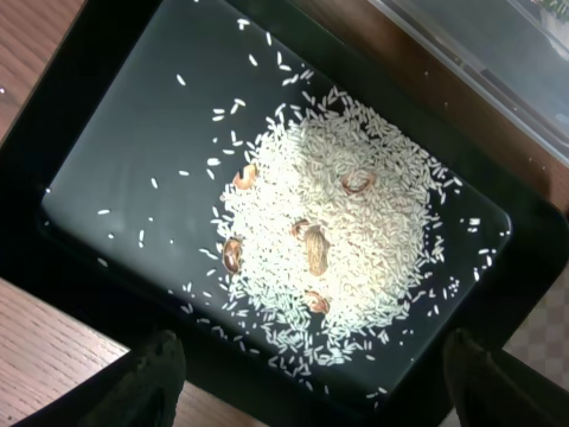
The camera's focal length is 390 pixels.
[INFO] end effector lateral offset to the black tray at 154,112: 3.4 in to the left
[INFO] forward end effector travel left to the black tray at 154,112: 5.7 in
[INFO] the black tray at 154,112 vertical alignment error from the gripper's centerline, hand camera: 1.2 in up
